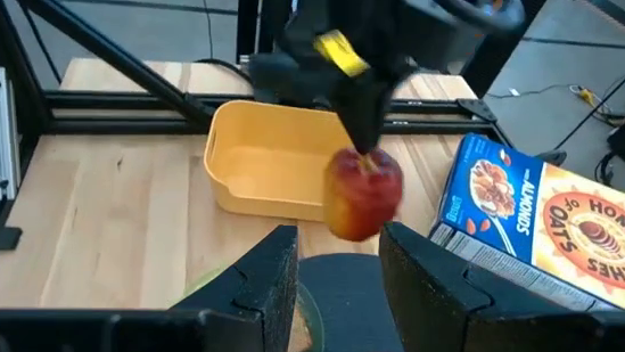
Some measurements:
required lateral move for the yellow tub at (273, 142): Left.
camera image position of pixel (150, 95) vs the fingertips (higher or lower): Higher.
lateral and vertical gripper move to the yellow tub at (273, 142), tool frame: 6.2 cm left; 9.9 cm down.
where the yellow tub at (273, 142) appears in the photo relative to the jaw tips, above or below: Above.
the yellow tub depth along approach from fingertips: 42.6 cm.
